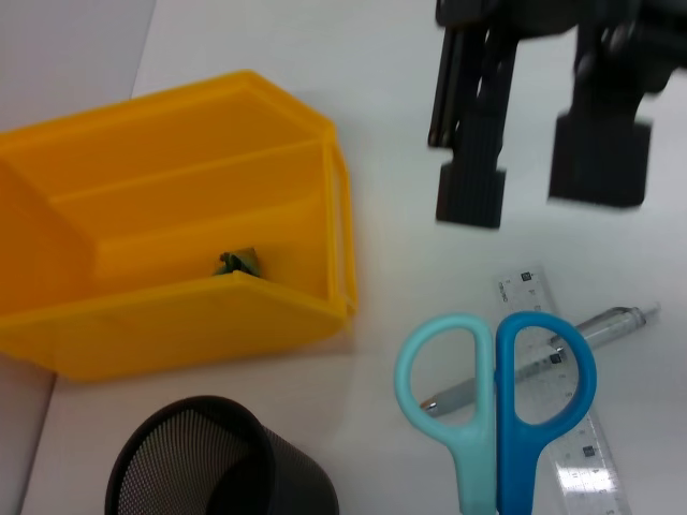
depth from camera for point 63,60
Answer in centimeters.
It's 50.3 centimeters away.
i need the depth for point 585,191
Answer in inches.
Point 585,191 sits about 7.7 inches away.
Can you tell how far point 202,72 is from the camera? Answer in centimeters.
57.1 centimeters.
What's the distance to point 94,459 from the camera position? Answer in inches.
Point 94,459 sits about 16.7 inches away.
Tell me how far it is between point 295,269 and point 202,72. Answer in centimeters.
Just about 22.8 centimeters.
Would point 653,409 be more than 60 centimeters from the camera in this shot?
no
